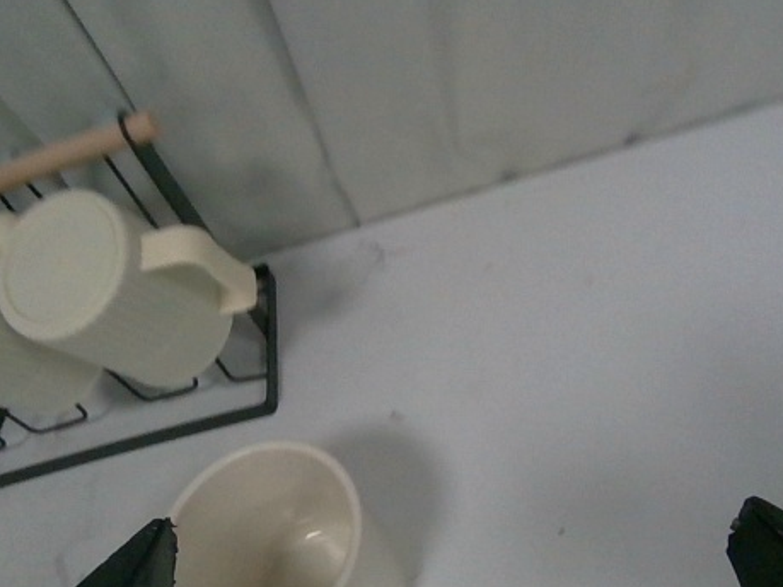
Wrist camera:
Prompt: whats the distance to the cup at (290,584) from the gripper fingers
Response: 282 millimetres

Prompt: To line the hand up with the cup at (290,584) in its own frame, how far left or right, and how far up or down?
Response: 51 millimetres to the left, 211 millimetres down

